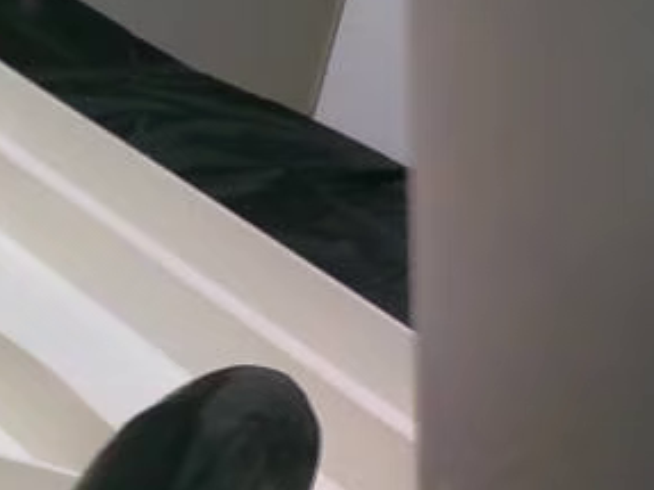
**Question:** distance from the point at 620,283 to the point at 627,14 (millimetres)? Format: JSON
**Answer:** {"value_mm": 13}

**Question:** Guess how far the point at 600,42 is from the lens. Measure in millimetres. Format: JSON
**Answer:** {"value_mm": 46}

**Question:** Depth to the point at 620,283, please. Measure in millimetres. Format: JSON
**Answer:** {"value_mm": 45}

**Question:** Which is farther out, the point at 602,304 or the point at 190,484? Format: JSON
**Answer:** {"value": "point at 190,484"}

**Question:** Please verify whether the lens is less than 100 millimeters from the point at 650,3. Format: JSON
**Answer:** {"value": true}

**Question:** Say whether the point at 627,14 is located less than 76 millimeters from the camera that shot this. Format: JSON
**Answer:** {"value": true}

